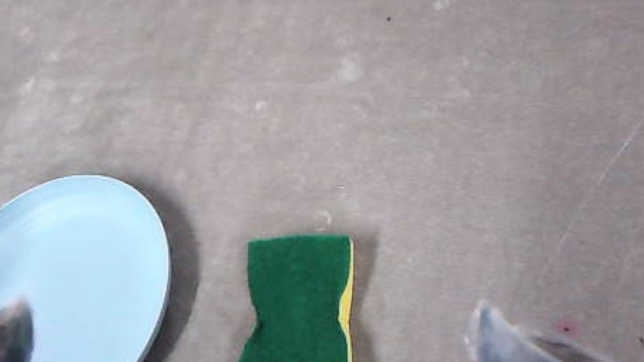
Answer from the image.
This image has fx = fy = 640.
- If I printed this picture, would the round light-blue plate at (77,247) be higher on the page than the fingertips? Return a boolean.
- True.
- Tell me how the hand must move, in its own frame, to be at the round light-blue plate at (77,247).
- 137 millimetres left, 143 millimetres down, 330 millimetres forward.
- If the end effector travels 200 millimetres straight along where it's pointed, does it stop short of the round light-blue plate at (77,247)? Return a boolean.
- True
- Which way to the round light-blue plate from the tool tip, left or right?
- Left.
